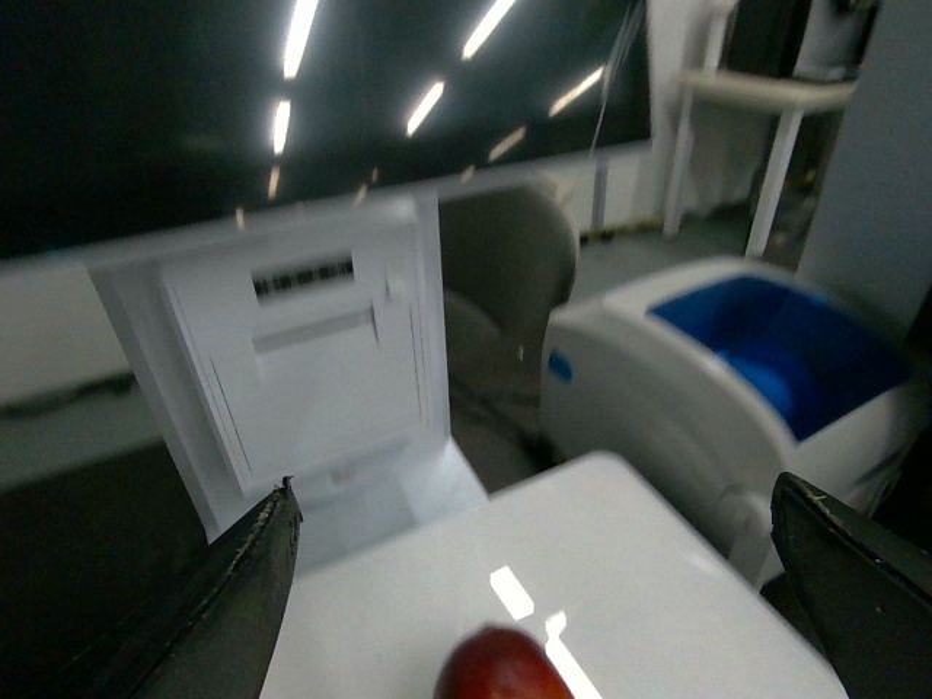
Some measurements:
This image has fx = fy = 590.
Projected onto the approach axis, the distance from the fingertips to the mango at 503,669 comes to 67mm.
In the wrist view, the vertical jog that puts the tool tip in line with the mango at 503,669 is 160mm down.
